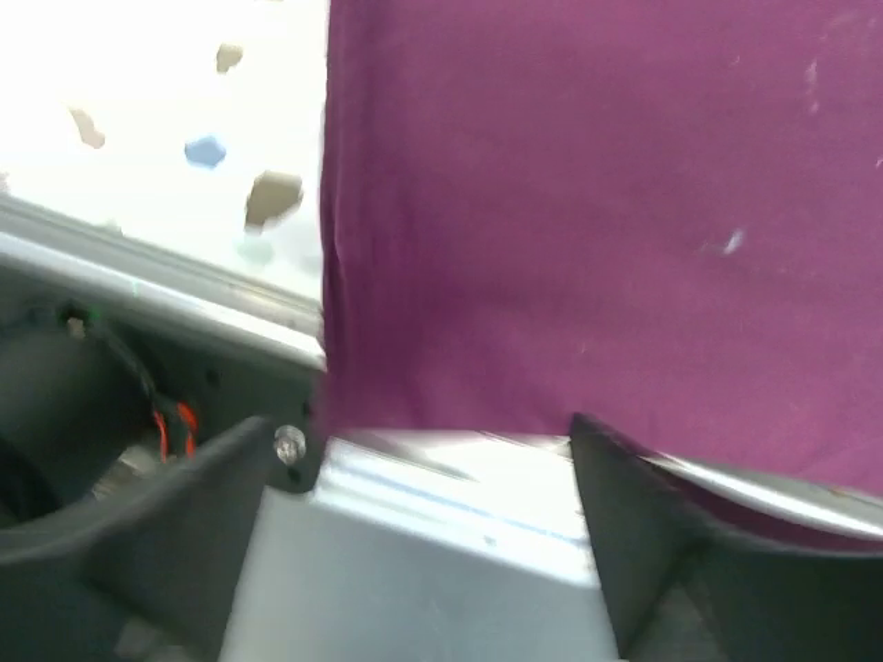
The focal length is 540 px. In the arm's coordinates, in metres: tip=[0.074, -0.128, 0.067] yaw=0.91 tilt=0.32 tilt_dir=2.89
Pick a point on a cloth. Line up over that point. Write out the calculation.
Cloth: pixel (604, 210)
Spot straight below the gripper: (446, 323)
Offset right in the picture ≈ 0.049 m
Offset up in the picture ≈ 0.044 m
Picture right, in the arm's axes = (cos(yaw), sin(yaw)) = (cos(0.91), sin(0.91)) = (0.614, 0.790)
Picture up, in the arm's axes = (-sin(yaw), cos(yaw)) = (-0.790, 0.614)
Move = offset right × picture right + offset up × picture up = 0.049 × (0.614, 0.790) + 0.044 × (-0.790, 0.614) = (-0.005, 0.066) m
New position = tip + move = (0.074, -0.128) + (-0.005, 0.066) = (0.069, -0.062) m
Length of the move = √((-0.005)² + 0.066²) = 0.066 m
Already lined up (within 0.02 m)? 0.066 ≥ 0.02, so no
